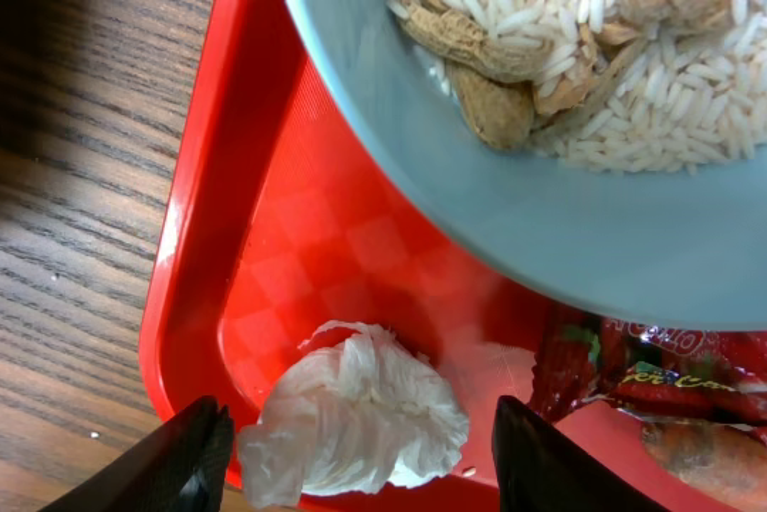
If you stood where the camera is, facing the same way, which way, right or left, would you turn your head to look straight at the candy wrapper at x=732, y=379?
right
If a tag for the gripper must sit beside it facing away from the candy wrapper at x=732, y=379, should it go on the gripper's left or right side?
left
